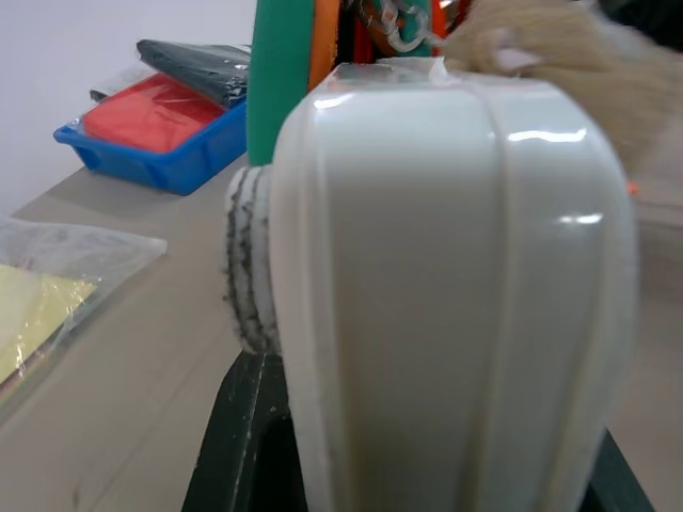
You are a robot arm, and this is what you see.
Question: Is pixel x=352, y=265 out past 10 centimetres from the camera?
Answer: no

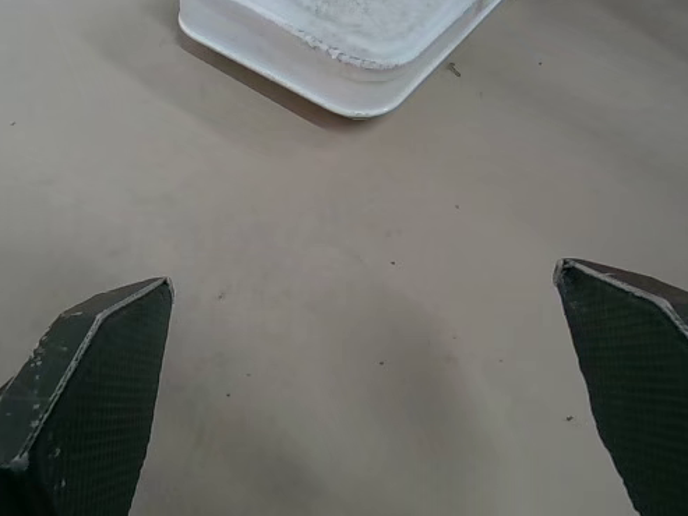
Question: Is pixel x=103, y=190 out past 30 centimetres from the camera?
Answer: no

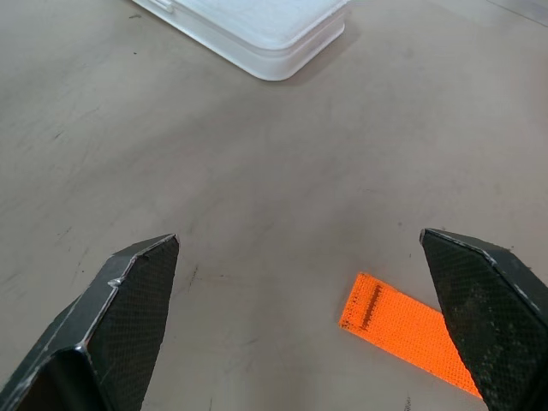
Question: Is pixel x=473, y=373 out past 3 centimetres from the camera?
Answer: yes

